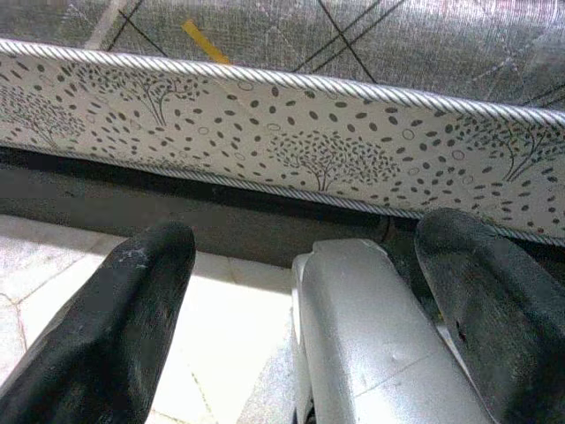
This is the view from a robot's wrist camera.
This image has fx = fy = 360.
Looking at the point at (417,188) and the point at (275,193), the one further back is the point at (275,193).
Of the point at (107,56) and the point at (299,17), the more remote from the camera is the point at (107,56).
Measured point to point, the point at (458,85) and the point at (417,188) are 4 in apart.
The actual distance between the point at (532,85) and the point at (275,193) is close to 10 in.
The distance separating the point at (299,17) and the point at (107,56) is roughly 6 in.
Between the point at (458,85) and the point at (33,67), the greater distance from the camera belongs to the point at (33,67).
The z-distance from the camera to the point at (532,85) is 8 in.
